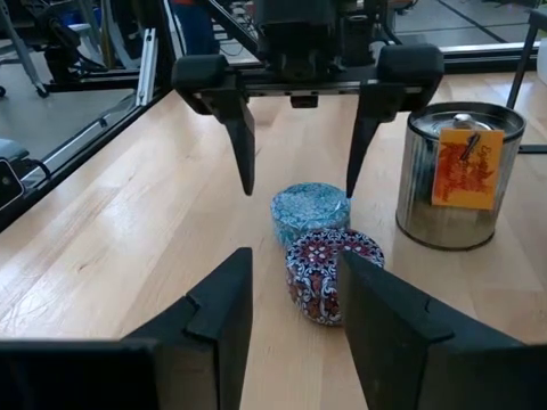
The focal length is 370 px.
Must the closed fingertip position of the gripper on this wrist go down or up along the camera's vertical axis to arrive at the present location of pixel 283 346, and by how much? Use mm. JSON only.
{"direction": "down", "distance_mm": 69}

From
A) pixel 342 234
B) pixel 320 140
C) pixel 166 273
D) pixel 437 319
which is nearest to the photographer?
pixel 437 319

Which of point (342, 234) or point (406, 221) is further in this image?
point (406, 221)

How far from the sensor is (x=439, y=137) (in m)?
0.244

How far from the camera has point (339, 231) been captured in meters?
0.251

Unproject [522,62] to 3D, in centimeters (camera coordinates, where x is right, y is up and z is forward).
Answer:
(23.6, 13.6, 35.4)

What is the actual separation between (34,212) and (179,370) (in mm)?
424

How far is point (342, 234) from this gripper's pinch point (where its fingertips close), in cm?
14.5

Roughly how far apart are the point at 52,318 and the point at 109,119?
41.5 centimetres

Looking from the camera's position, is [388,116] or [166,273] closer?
[388,116]

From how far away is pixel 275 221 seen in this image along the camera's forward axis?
11.27 inches

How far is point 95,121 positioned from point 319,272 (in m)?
0.503

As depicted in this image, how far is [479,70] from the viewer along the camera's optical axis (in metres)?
0.627

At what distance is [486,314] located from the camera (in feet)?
0.773

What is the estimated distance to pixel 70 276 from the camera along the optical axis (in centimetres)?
30.0

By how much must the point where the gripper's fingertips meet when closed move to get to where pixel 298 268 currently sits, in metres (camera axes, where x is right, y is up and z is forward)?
(0.007, -0.021, 0.121)

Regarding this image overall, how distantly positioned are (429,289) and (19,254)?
1.133 feet

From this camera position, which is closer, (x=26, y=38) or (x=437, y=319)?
(x=437, y=319)

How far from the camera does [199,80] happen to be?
258 millimetres

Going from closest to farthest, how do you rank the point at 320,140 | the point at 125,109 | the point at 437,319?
the point at 437,319
the point at 320,140
the point at 125,109

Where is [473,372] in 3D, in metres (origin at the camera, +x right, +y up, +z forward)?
(0.026, -0.022, 0.049)

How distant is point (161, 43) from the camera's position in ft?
2.272

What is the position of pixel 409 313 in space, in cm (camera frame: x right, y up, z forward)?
(2.5, -2.0, 6.9)

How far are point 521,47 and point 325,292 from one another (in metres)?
0.680

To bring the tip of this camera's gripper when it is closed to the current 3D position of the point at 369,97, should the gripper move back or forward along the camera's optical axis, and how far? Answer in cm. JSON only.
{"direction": "forward", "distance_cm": 13.6}

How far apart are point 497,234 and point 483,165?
0.084 meters

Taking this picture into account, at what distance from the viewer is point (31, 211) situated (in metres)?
0.391
